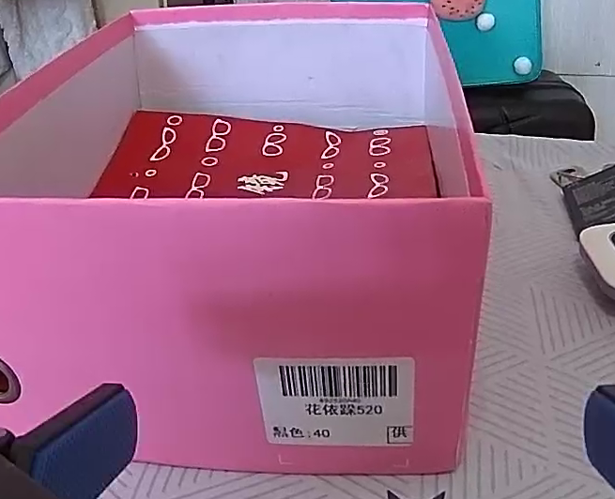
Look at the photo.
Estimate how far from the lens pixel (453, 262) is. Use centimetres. 19.1 cm
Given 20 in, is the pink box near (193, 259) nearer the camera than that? yes
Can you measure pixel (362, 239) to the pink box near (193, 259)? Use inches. 1.9 in
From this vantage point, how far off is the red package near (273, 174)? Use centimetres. 41.6 cm
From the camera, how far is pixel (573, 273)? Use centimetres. 35.0 cm
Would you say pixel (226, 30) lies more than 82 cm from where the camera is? no
